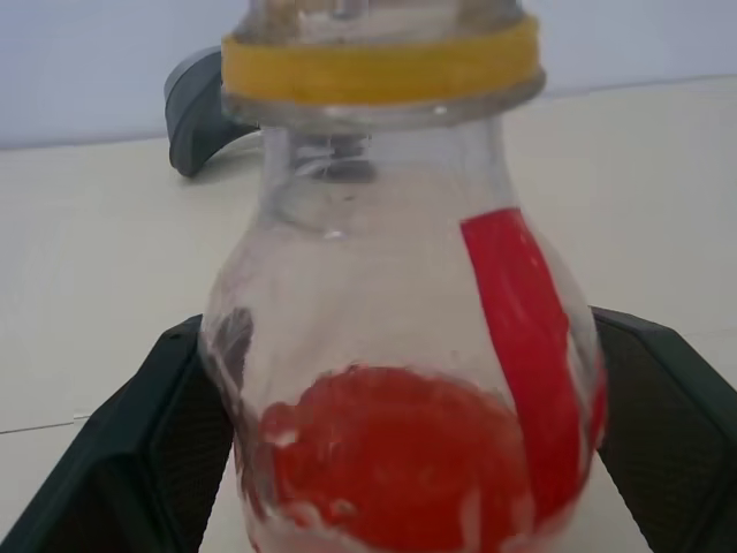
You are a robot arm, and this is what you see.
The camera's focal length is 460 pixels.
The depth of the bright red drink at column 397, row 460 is 7.0 centimeters.
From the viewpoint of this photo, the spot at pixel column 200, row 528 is 7.3 centimeters away.
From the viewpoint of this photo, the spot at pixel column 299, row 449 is 7.4 centimeters away.
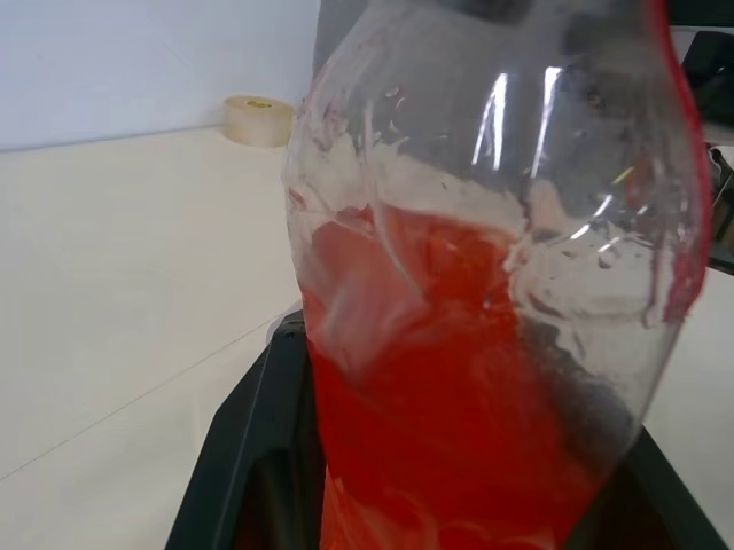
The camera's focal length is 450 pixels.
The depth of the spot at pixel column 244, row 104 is 63.6 centimeters.
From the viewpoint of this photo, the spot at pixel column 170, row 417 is 24.2 centimeters away.
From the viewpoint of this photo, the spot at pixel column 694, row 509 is 6.2 centimeters away.
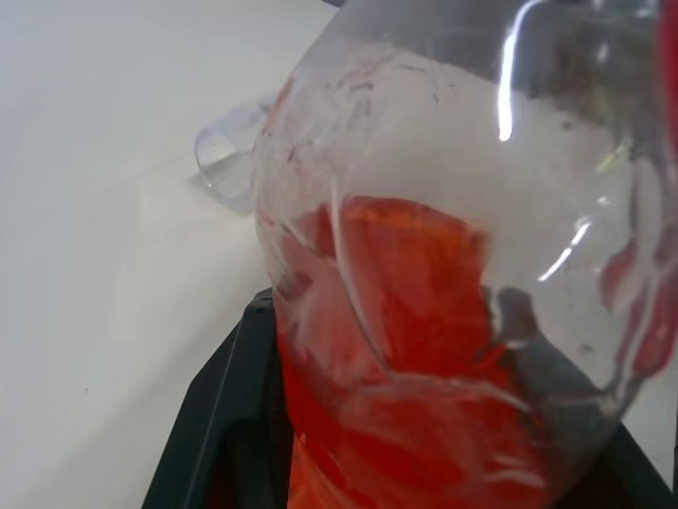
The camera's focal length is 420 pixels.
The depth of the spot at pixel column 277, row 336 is 7.1 centimeters.
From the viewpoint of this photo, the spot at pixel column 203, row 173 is 33.5 centimeters away.
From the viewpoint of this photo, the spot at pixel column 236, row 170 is 33.5 centimeters away.
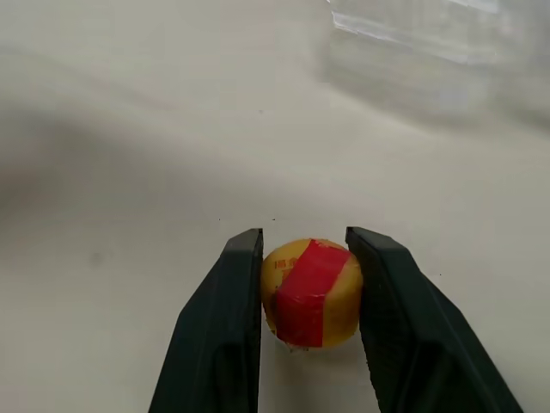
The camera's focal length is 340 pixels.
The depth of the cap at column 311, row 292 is 7.5 centimeters.
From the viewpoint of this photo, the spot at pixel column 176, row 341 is 6.1 centimeters away.
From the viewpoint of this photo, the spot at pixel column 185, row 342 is 6.0 centimeters away.
